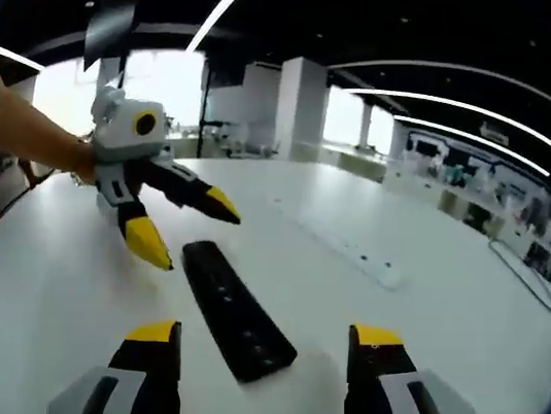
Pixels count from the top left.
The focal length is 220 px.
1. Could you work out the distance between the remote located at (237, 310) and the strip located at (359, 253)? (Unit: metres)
0.190
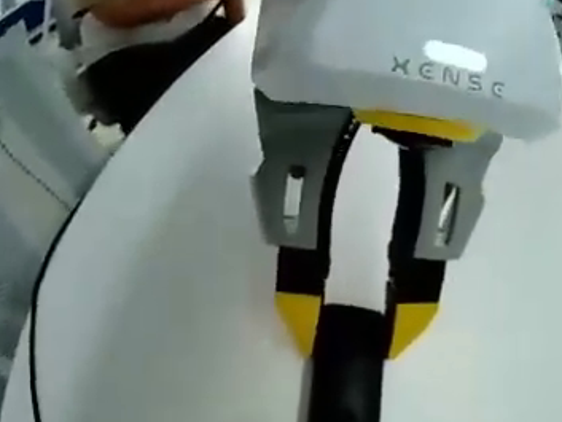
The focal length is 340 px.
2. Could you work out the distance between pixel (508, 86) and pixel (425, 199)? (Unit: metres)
0.081
